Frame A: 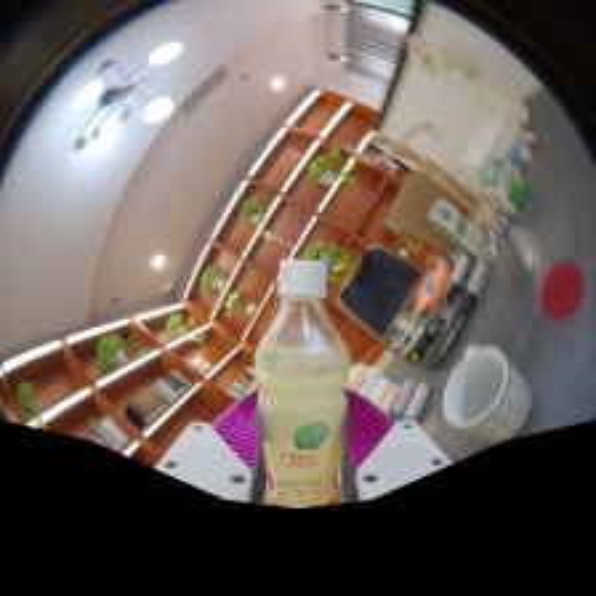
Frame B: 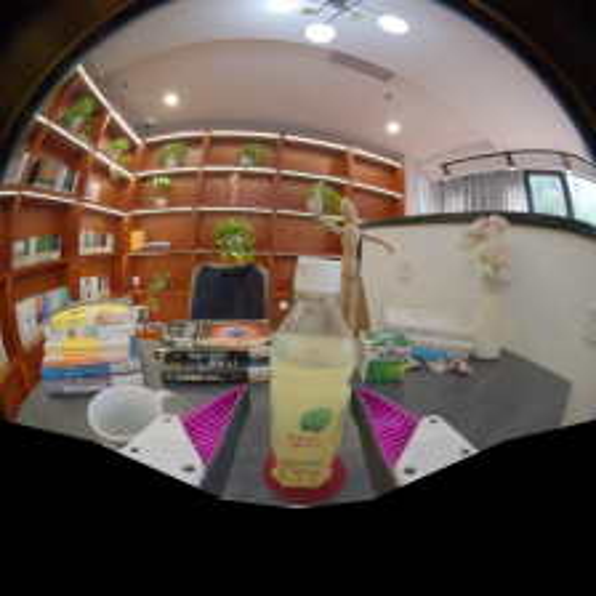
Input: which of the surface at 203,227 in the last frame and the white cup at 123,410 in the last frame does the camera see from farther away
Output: the surface at 203,227 in the last frame
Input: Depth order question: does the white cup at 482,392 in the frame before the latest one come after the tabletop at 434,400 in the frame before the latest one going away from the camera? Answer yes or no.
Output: no
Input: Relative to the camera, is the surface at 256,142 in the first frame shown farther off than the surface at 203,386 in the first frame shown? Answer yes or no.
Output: yes
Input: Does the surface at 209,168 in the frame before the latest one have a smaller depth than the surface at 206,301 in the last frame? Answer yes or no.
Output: no
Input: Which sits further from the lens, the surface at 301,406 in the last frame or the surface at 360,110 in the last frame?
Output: the surface at 360,110 in the last frame
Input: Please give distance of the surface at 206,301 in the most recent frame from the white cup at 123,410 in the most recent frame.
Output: around 0.85 metres
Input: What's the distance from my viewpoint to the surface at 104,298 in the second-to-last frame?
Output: around 1.47 metres
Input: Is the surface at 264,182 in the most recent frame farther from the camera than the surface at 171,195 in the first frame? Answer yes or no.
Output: yes
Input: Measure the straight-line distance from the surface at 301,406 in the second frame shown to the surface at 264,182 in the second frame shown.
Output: around 2.48 metres
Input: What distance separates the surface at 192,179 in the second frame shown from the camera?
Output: around 2.03 metres
